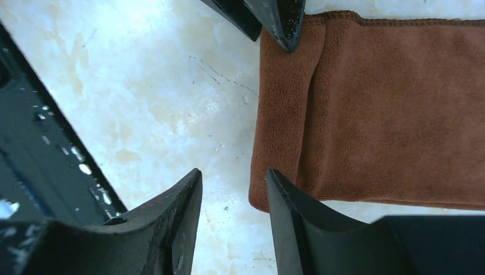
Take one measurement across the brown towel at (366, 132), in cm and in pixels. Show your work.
Actual size: about 14.7 cm
Edges: (366, 19), (366, 200)
Size in the image = 200 - 19 = 181 px
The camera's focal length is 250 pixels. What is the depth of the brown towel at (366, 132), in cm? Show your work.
Distance = focal length * actual size / size in the image = 250 * 14.7 / 181 = 20.3 cm
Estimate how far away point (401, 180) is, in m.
0.207
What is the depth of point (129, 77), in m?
0.214
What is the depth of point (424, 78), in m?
0.192
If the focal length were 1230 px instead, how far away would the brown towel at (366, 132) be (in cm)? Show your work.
Distance = focal length * actual size / size in the image = 1230 * 14.7 / 181 = 99.9 cm
